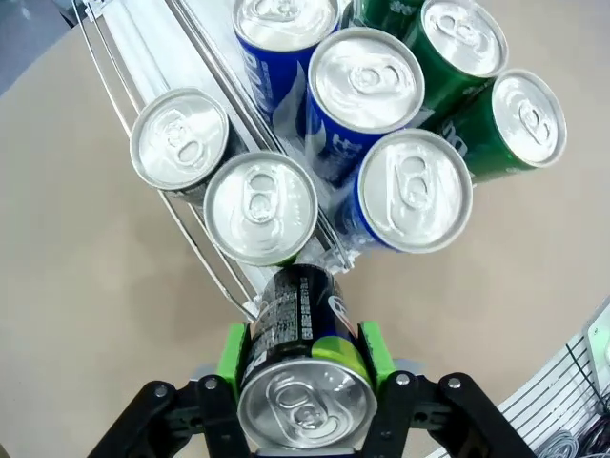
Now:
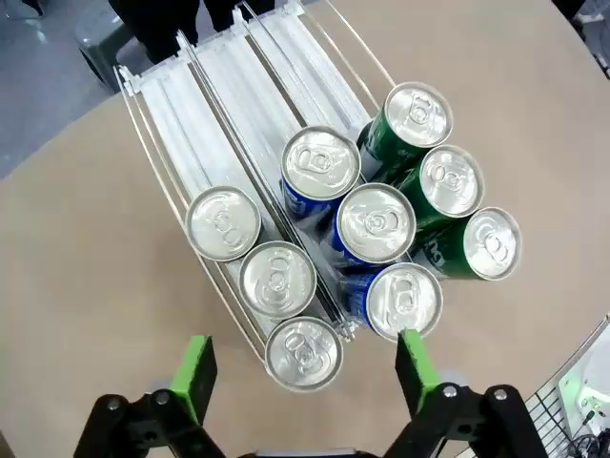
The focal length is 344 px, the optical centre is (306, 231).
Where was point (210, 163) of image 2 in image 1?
[172, 72]
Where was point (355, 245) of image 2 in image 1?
[339, 111]
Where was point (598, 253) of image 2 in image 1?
out of view
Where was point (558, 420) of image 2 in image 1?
[586, 373]
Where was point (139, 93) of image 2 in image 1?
[100, 17]
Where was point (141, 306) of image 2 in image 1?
[100, 246]
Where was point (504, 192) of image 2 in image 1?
hidden
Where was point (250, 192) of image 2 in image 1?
[218, 97]
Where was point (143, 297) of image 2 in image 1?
[102, 235]
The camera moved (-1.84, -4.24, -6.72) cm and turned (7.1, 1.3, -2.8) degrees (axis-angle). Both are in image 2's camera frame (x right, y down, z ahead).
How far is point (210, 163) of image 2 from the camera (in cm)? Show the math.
Match in image 1: (172, 72)
Lens distortion: too large to triangulate
Estimated depth ≈ 35.0 cm
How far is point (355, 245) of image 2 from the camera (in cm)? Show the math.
Match in image 1: (339, 111)
Lens distortion: too large to triangulate
Estimated depth ≈ 21.1 cm
